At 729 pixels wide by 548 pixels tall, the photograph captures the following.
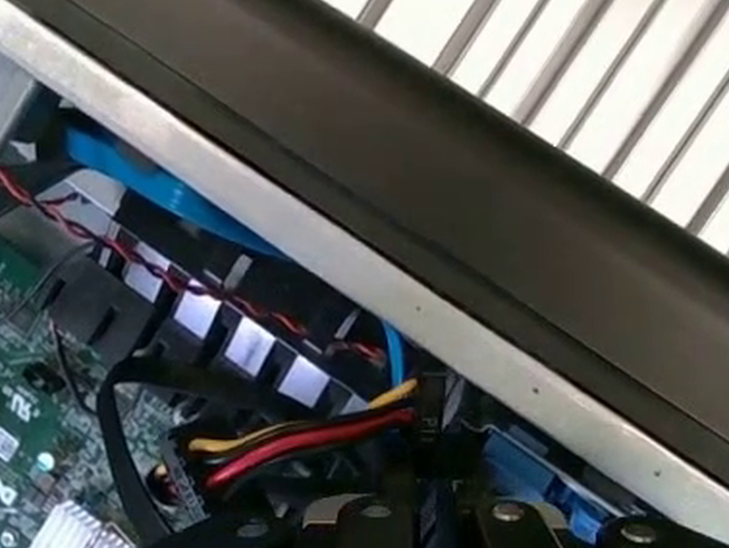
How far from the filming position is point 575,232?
0.149m

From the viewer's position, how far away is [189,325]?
244mm

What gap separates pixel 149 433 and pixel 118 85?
0.205 meters

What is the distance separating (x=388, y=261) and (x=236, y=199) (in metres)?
0.035

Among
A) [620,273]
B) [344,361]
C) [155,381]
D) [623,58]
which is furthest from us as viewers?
[623,58]

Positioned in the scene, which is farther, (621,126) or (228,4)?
(621,126)

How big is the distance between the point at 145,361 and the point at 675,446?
166 millimetres

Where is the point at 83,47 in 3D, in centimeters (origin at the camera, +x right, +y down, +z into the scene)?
(-6.2, -5.0, 16.5)

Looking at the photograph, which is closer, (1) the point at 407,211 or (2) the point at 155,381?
(1) the point at 407,211

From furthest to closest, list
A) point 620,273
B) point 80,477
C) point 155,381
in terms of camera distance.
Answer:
point 80,477, point 155,381, point 620,273

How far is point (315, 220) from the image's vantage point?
15.8cm

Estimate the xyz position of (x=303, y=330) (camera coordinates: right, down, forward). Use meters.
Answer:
(-0.018, 0.016, 0.222)

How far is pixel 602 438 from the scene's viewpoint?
0.150 meters

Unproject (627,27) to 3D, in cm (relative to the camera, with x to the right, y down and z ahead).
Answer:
(11.1, -10.4, 31.5)

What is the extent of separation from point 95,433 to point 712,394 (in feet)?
0.890

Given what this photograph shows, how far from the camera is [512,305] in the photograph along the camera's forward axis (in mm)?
152

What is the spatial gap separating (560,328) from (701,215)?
0.196 meters

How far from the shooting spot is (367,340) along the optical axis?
225 mm

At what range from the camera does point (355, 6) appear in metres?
0.331

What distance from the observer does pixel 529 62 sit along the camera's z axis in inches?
12.66

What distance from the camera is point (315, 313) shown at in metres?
0.222

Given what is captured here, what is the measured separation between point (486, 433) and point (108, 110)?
0.358ft

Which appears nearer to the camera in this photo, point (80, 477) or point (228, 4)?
point (228, 4)
